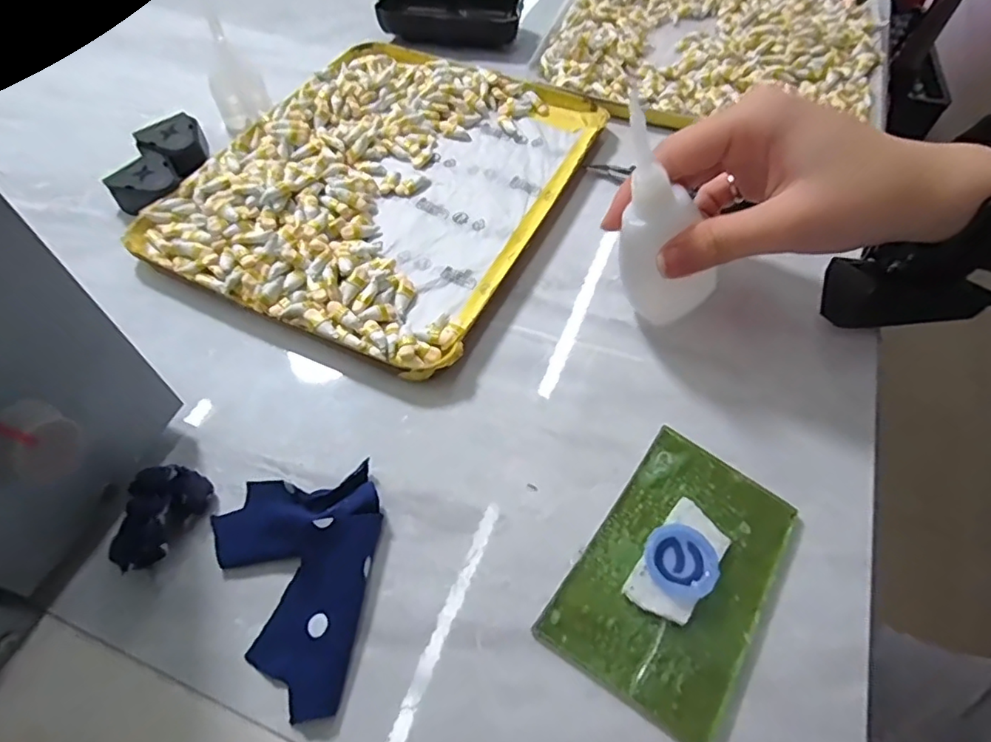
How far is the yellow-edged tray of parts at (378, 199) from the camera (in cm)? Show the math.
Opposite edges: (139, 213), (461, 357)
Actual size ≈ 21.4 cm
Size in pixels = sqrt((461 - 139)^2 + (357 - 213)^2) = 353 px
Focal length ≈ 560 px
Depth = focal length * actual size / size in pixels = 560 * 21.4 / 353 = 33.9 cm
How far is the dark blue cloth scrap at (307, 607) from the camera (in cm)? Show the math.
Opposite edges: (292, 484), (292, 723)
Actual size ≈ 9.1 cm
Size in pixels = 723 - 484 = 239 px
Depth = focal length * actual size / size in pixels = 560 * 9.1 / 239 = 21.3 cm
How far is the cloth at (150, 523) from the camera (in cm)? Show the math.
Opposite edges: (194, 470), (110, 561)
Actual size ≈ 4.8 cm
Size in pixels = sqrt((194 - 110)^2 + (561 - 470)^2) = 124 px
Depth = focal length * actual size / size in pixels = 560 * 4.8 / 124 = 21.7 cm
